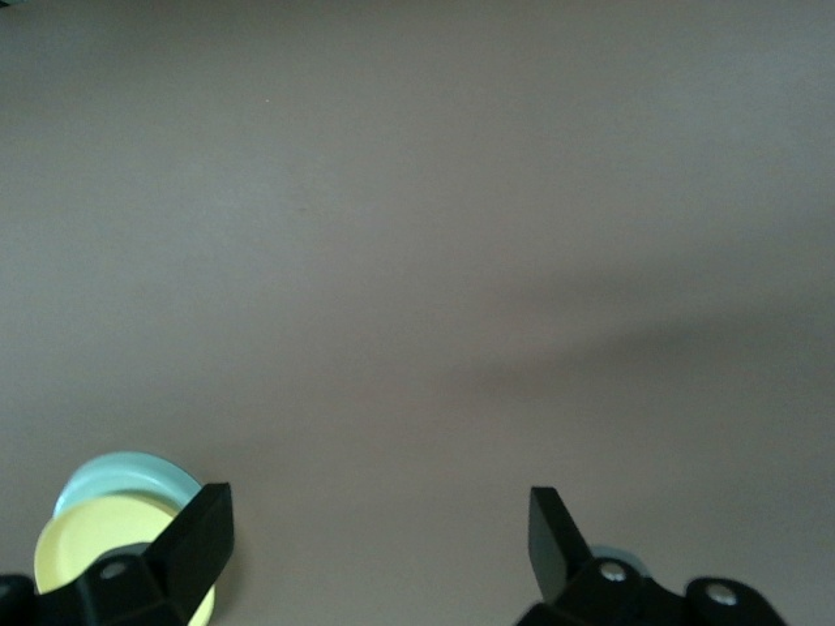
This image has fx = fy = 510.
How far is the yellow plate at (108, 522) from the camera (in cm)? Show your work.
True size ≈ 13.5 cm
Opposite edges: (34, 562), (156, 502)
Size in the image = √((156 - 34)² + (562 - 502)²) = 136 px
Depth = focal length × true size / size in the image = 510 × 13.5 / 136 = 50.6 cm
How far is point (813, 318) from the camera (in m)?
0.454
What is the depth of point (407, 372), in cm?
48.9
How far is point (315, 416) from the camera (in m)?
0.502
